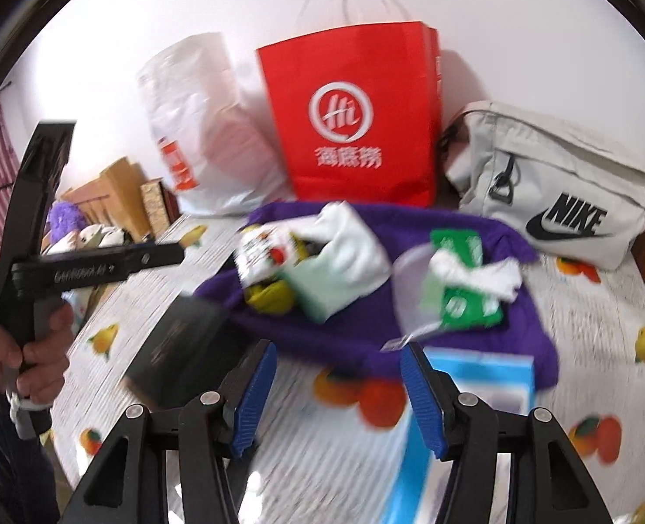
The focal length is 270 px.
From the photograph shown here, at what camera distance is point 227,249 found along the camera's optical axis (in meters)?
0.40

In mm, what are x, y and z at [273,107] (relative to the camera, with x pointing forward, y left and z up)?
(348, 75, 229)

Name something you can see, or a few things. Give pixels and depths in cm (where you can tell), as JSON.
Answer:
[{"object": "blue tissue pack", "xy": [477, 374], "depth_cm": 14.4}, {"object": "towel", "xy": [333, 334]}]

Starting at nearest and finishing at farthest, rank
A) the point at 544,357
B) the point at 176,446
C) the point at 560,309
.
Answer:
the point at 176,446
the point at 544,357
the point at 560,309

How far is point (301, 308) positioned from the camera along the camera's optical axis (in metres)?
0.28

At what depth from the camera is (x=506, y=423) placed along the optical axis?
0.190ft

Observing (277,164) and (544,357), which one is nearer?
(544,357)

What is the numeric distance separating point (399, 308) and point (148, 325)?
33.2 centimetres

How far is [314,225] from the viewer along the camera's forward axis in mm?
311

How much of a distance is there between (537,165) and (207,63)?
17.89 inches

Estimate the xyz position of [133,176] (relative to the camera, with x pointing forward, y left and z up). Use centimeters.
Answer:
(75.5, 68.0, 31.6)

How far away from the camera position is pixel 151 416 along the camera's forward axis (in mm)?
64

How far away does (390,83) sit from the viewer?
0.26 meters

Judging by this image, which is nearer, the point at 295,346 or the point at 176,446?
the point at 176,446

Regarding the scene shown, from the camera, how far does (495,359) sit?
148 mm

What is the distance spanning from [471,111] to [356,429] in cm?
36.9

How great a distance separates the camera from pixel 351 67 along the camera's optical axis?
0.855ft

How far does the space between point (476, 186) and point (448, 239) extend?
10.8 centimetres
